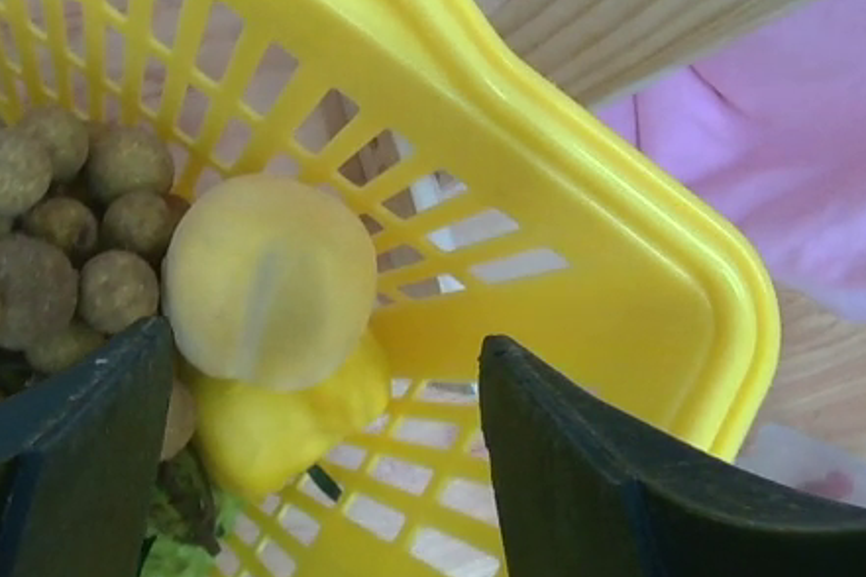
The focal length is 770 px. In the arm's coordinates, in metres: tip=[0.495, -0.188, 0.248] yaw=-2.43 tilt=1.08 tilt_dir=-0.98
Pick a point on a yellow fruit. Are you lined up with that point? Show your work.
Yellow fruit: pixel (268, 271)
Spot straight below the gripper: (277, 353)
Offset right in the image ≈ -0.004 m
Offset up in the image ≈ 0.021 m
Image right, in the arm's axes = (cos(yaw), sin(yaw)) = (cos(-2.43), sin(-2.43)) = (-0.757, -0.653)
Image up, in the arm's axes = (-sin(yaw), cos(yaw)) = (0.653, -0.757)
Move = offset right × image right + offset up × image up = -0.004 × (-0.757, -0.653) + 0.021 × (0.653, -0.757) = (0.017, -0.013) m
Target = tip + move = (0.495, -0.188) + (0.017, -0.013) = (0.512, -0.201) m
Length of the move = √(0.017² + (-0.013)²) = 0.021 m
Lined up (within 0.02 m)? 0.021 ≥ 0.02, so no
